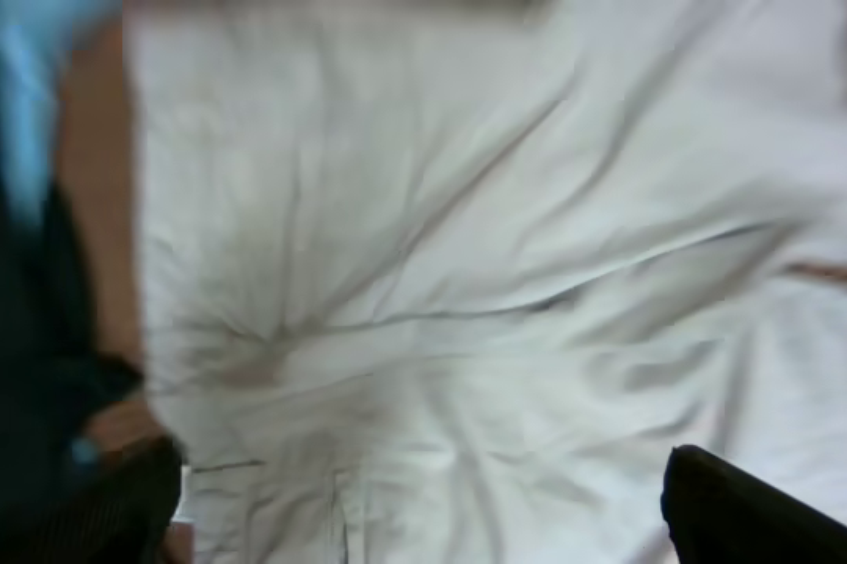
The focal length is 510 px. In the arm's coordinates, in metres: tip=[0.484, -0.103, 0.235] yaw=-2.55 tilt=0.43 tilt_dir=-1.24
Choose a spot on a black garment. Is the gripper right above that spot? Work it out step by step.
Black garment: at (18, 383)
Where the gripper would land: (381, 320)
Offset right in the picture ~ -0.206 m
Offset up in the picture ~ -0.033 m
Picture right, in the arm's axes = (cos(yaw), sin(yaw)) = (cos(-2.55), sin(-2.55)) = (-0.830, -0.558)
Picture up, in the arm's axes = (-sin(yaw), cos(yaw)) = (0.558, -0.830)
Move = offset right * picture right + offset up * picture up = -0.206 * (-0.830, -0.558) + (-0.033) * (0.558, -0.830) = (0.153, 0.142) m
New position = tip + move = (0.484, -0.103) + (0.153, 0.142) = (0.637, 0.039) m
Distance to move = sqrt(0.153**2 + 0.142**2) = 0.209 m
Lined up (within 0.02 m)? 0.209 >= 0.02, so no
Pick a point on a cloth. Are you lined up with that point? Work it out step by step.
Cloth: at (488, 201)
Where the gripper would land: (381, 320)
Offset right in the picture ~ 0.071 m
Offset up in the picture ~ 0.080 m
Picture right, in the arm's axes = (cos(yaw), sin(yaw)) = (cos(-2.55), sin(-2.55)) = (-0.830, -0.558)
Picture up, in the arm's axes = (-sin(yaw), cos(yaw)) = (0.558, -0.830)
Move = offset right * picture right + offset up * picture up = 0.071 * (-0.830, -0.558) + 0.080 * (0.558, -0.830) = (-0.014, -0.106) m
New position = tip + move = (0.484, -0.103) + (-0.014, -0.106) = (0.470, -0.209) m
Distance to move = sqrt((-0.014)**2 + (-0.106)**2) = 0.107 m
Lined up (within 0.02 m)? 0.107 >= 0.02, so no
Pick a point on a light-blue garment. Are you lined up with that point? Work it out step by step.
Light-blue garment: at (35, 30)
Where the gripper would land: (381, 320)
Offset right in the picture ~ -0.205 m
Offset up in the picture ~ 0.173 m
Picture right, in the arm's axes = (cos(yaw), sin(yaw)) = (cos(-2.55), sin(-2.55)) = (-0.830, -0.558)
Picture up, in the arm's axes = (-sin(yaw), cos(yaw)) = (0.558, -0.830)
Move = offset right * picture right + offset up * picture up = -0.205 * (-0.830, -0.558) + 0.173 * (0.558, -0.830) = (0.267, -0.029) m
New position = tip + move = (0.484, -0.103) + (0.267, -0.029) = (0.751, -0.132) m
Distance to move = sqrt(0.267**2 + (-0.029)**2) = 0.269 m
Lined up (within 0.02 m)? 0.269 >= 0.02, so no
